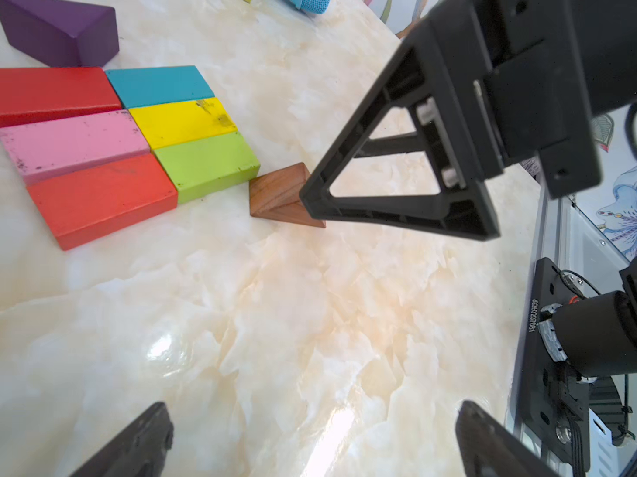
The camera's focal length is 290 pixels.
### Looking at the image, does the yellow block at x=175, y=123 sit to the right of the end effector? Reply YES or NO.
NO

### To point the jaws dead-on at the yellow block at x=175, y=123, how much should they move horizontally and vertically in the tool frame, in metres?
0.089 metres left, 0.073 metres up

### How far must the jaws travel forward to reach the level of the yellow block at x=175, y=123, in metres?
0.139 metres

